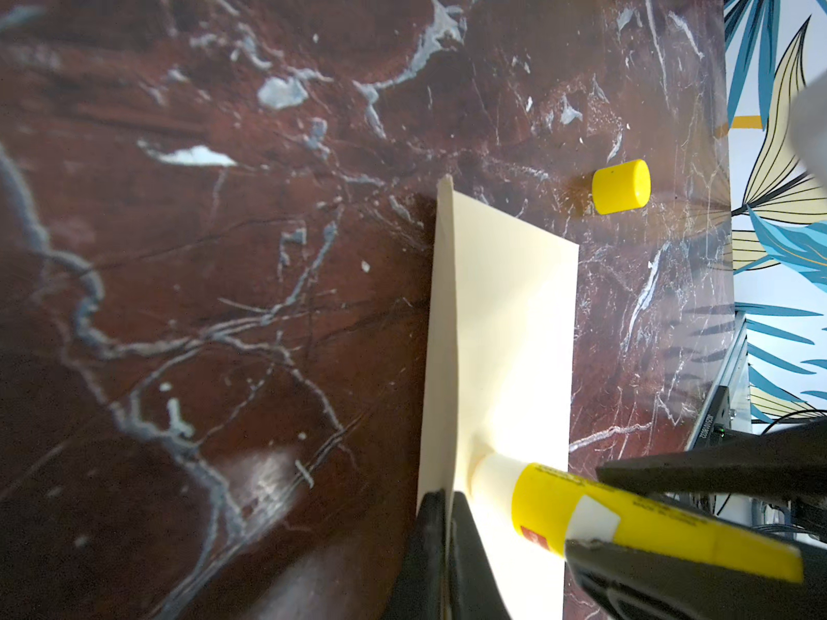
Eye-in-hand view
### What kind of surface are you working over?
It's a shiny, dark reddish-brown surface with pale marble-like veins.

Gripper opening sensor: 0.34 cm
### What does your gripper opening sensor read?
0.34 cm

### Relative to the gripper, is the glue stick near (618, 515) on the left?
Nope

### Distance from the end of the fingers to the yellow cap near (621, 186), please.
18.6 centimeters

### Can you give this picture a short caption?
Gluing a folded sheet of paper

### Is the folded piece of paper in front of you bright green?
No, it's cream-coloured.

